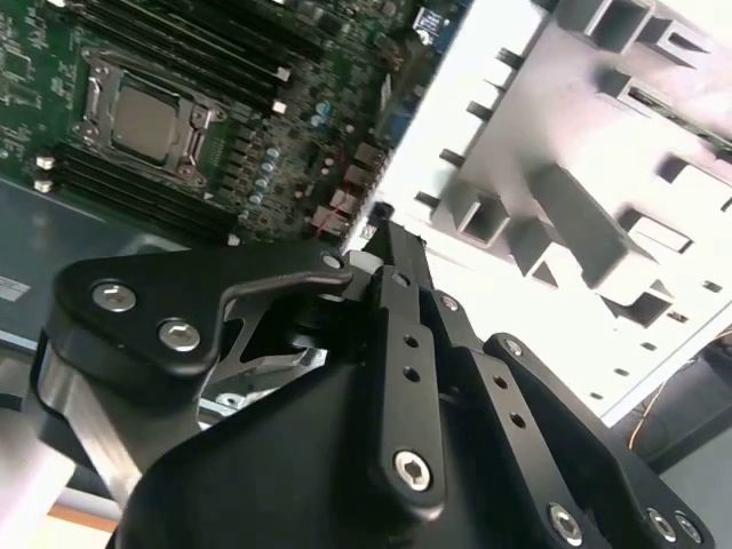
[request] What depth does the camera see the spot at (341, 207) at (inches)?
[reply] 13.0 in
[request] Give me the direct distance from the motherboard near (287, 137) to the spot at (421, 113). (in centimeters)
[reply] 18.1 cm
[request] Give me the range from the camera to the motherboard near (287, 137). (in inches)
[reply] 13.1 in
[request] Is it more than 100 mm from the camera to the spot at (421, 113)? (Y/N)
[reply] Y
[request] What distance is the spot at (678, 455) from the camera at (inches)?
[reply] 66.5 in
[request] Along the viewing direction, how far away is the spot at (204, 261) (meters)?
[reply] 0.093 m
